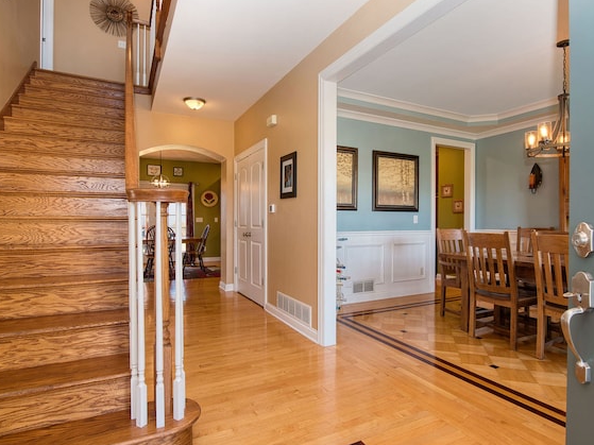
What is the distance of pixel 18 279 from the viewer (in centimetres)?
208

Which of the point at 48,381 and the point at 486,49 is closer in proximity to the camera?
the point at 48,381

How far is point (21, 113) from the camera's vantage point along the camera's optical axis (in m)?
3.38

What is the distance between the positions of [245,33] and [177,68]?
3.35 feet

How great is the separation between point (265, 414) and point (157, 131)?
4.13 meters

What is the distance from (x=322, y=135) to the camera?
2984 millimetres

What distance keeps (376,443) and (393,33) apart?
231cm

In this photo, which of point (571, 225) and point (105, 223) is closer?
point (571, 225)

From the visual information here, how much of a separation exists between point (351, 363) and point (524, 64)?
127 inches

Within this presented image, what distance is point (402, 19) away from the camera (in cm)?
210

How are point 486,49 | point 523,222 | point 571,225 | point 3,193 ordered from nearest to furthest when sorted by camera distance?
point 571,225
point 3,193
point 486,49
point 523,222

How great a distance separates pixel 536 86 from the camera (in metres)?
3.84

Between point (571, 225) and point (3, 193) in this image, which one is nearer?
point (571, 225)

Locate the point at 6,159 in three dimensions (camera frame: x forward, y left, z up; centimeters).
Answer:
(284, 227, 49)

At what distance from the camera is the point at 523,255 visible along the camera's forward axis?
3.23 metres

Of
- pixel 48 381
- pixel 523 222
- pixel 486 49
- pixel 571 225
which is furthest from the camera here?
pixel 523 222

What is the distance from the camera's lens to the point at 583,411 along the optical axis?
675 millimetres

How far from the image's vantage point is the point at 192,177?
922 cm

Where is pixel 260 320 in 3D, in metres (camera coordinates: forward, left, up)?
(3.73, 0.38, -1.03)

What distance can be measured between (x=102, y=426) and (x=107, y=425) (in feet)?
0.07

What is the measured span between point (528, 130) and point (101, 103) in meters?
5.47

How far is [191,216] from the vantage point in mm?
9118

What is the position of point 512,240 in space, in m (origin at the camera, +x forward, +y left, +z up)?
(4.99, -3.13, -0.26)
